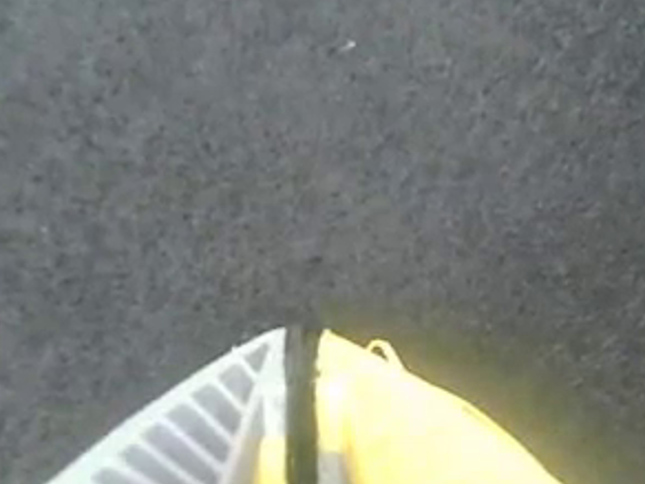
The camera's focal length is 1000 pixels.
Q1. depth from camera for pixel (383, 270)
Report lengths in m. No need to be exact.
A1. Approx. 0.15 metres.

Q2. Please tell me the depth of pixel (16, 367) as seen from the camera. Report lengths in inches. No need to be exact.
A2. Approx. 5 inches.

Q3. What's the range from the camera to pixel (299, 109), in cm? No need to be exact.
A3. Approx. 14 centimetres.

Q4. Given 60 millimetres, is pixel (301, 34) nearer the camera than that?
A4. No.

